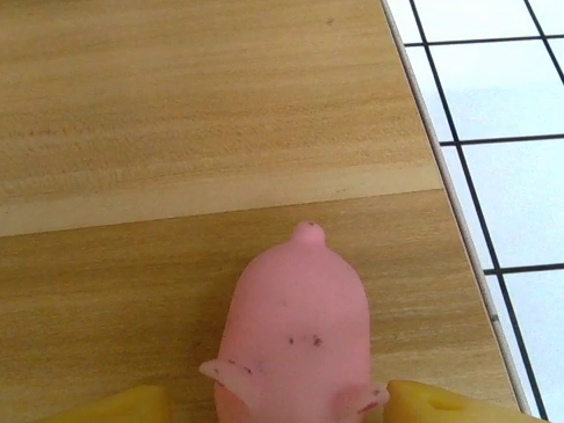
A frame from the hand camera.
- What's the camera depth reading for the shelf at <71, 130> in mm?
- 135 millimeters.
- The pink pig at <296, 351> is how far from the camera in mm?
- 79 millimeters.
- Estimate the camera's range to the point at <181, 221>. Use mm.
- 121 millimeters.
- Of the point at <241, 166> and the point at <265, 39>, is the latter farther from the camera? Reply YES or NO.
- YES.
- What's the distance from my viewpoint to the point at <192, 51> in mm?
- 152 millimeters.
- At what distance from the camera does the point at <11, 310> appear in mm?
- 108 millimeters.
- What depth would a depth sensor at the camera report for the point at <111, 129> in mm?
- 135 millimeters.
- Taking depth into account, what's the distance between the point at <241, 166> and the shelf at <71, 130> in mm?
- 52 millimeters.
